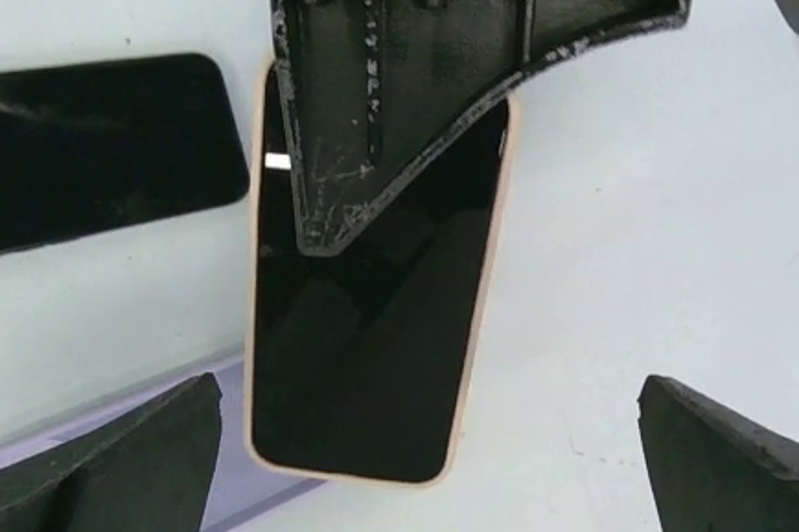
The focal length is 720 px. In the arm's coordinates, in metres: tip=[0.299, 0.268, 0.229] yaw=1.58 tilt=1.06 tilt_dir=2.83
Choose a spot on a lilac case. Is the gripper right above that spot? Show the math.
Lilac case: at (245, 488)
Going straight down, the gripper lands at: (285, 382)
Offset right in the picture: about 0.015 m, ignoring height (the point only appears left of the landing spot because of the viewpoint)
Offset up in the picture: about -0.051 m
Picture right, in the arm's axes = (cos(yaw), sin(yaw)) = (cos(1.58), sin(1.58)) = (-0.009, 1.000)
Picture up, in the arm's axes = (-sin(yaw), cos(yaw)) = (-1.000, -0.009)
Move = offset right * picture right + offset up * picture up = 0.015 * (-0.009, 1.000) + (-0.051) * (-1.000, -0.009) = (0.051, 0.015) m
Goal = tip + move = (0.299, 0.268) + (0.051, 0.015) = (0.350, 0.283) m
Distance to move = sqrt(0.051^2 + 0.015^2) = 0.053 m
Lined up (within 0.02 m)? 0.053 >= 0.02, so no
